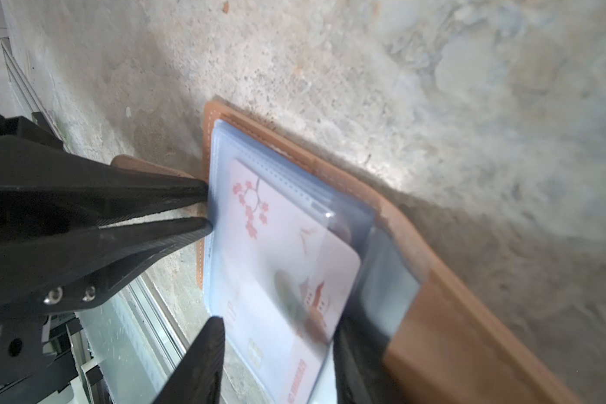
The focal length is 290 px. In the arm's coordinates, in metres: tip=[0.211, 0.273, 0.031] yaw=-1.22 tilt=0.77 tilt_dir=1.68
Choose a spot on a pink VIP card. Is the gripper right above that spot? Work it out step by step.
Pink VIP card: pixel (286, 268)
Going straight down, the gripper lands at: (303, 305)
Gap right in the picture ~ -0.009 m
Gap up in the picture ~ 0.010 m
Picture right, in the arm's axes = (cos(yaw), sin(yaw)) = (cos(-1.22), sin(-1.22)) = (0.344, -0.939)
Picture up, in the arm's axes = (-sin(yaw), cos(yaw)) = (0.939, 0.344)
Move = gap right * picture right + gap up * picture up = -0.009 * (0.344, -0.939) + 0.010 * (0.939, 0.344) = (0.006, 0.012) m
New position = tip + move = (0.211, 0.273) + (0.006, 0.012) = (0.217, 0.285) m
Length of the move = sqrt(0.006**2 + 0.012**2) = 0.013 m
Lined up (within 0.02 m)? 0.013 < 0.02, so yes
